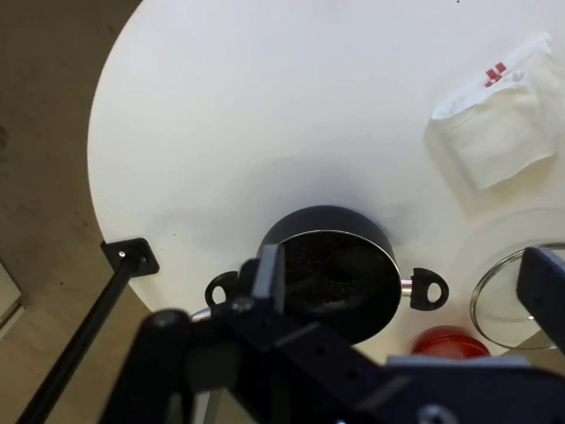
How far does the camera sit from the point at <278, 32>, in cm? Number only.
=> 60.2
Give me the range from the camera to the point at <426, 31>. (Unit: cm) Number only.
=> 58.3
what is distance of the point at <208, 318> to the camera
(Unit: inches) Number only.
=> 4.7
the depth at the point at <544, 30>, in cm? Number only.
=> 56.8
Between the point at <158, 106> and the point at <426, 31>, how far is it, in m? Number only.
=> 0.404
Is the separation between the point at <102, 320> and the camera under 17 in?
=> no
